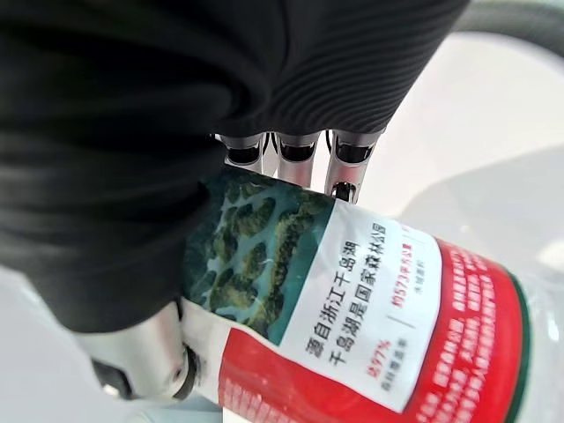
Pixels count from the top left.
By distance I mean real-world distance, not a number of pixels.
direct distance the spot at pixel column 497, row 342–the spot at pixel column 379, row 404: 3.5 centimetres
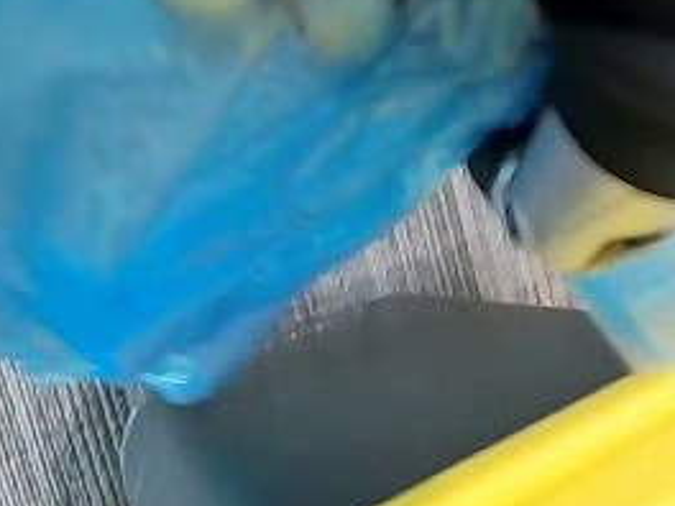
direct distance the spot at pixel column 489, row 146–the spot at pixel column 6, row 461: 53.5 centimetres
